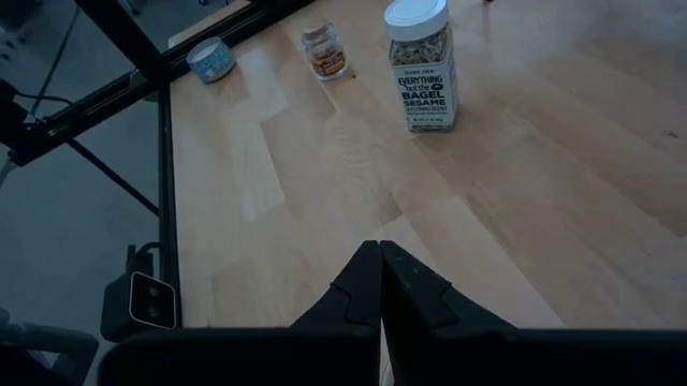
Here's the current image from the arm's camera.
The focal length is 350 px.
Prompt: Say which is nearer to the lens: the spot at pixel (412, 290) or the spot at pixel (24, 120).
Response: the spot at pixel (412, 290)

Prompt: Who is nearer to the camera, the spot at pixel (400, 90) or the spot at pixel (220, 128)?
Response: the spot at pixel (400, 90)

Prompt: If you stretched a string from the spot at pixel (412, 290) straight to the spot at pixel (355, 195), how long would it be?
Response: 23.5 cm

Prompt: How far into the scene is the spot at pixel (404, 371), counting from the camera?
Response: 7.6 cm

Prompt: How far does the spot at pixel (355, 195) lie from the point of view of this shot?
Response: 30.6 cm

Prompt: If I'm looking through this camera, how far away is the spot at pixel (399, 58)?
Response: 26.2 cm

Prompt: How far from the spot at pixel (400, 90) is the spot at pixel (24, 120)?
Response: 64.8 cm

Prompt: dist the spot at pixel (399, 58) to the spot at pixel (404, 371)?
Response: 23.5 cm

